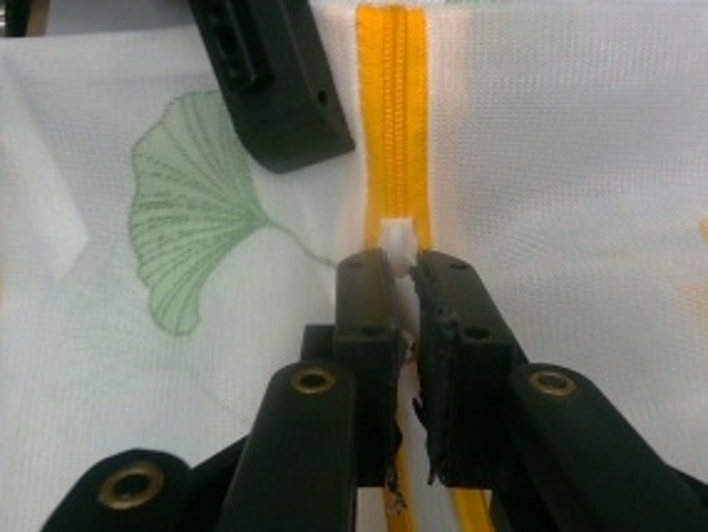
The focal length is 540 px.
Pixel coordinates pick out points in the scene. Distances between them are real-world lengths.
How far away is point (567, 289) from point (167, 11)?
0.147m

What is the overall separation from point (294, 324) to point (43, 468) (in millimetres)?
64

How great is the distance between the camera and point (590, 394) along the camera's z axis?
6.8 centimetres

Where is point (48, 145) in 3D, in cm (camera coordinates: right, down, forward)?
(-7.3, -2.9, 12.8)

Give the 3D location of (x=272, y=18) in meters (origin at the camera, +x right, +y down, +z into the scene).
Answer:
(-0.015, -0.046, 0.100)

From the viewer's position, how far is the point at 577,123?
0.395ft

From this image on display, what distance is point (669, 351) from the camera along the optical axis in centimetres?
11.4

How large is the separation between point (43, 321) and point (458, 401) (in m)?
0.093

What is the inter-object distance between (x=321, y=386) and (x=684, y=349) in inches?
3.36

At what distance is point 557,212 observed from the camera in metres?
0.125

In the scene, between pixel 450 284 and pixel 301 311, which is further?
pixel 301 311

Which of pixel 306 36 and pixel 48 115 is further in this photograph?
pixel 48 115

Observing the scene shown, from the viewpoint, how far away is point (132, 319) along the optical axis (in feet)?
0.364

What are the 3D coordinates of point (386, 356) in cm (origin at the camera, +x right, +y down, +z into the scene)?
(0.5, 1.3, 7.8)

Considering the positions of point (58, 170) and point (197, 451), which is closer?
point (197, 451)

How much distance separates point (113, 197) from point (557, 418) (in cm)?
10.6

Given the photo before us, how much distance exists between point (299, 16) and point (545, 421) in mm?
84

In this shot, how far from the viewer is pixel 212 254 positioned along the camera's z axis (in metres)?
0.116

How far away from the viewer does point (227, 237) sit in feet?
0.388

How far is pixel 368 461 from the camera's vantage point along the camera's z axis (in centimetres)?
8.0

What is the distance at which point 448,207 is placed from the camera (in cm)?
12.3
